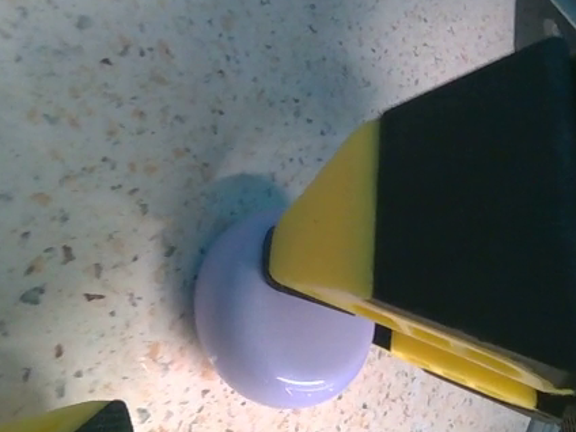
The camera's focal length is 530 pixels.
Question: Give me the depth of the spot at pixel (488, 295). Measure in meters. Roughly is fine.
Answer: 0.08 m

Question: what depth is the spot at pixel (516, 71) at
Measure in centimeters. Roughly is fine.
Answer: 9 cm

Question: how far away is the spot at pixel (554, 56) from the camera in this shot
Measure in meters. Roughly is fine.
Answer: 0.09 m

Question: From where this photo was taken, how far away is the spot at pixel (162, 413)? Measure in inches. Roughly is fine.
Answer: 5 in

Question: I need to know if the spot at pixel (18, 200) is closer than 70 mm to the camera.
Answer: no

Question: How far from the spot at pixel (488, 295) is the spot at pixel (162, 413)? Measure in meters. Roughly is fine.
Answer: 0.08 m

